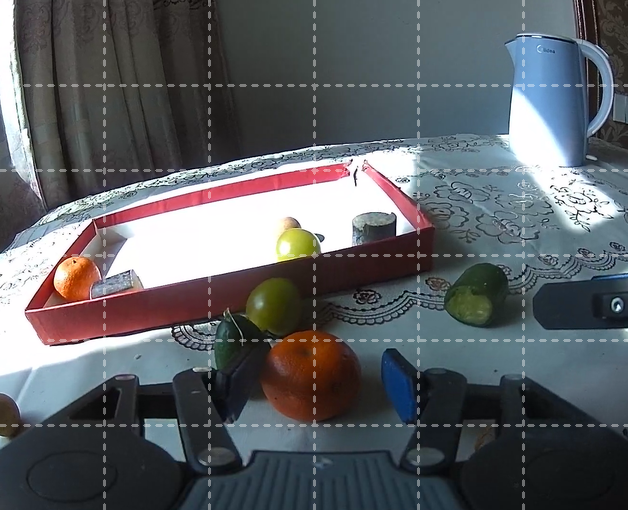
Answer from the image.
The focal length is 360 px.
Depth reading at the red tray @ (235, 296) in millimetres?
225
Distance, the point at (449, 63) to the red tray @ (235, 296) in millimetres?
1241
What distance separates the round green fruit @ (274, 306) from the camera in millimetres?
198
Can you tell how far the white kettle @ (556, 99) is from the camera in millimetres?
441
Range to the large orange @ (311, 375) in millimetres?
139
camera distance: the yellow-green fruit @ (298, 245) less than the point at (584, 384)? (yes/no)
no
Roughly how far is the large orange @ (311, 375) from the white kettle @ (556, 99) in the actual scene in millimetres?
584
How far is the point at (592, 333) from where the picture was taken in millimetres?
166
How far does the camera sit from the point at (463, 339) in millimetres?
187
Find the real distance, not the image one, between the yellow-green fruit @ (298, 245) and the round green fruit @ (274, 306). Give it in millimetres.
65
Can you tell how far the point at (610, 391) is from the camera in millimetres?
128
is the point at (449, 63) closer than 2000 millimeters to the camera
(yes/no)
yes
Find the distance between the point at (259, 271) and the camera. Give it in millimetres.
219
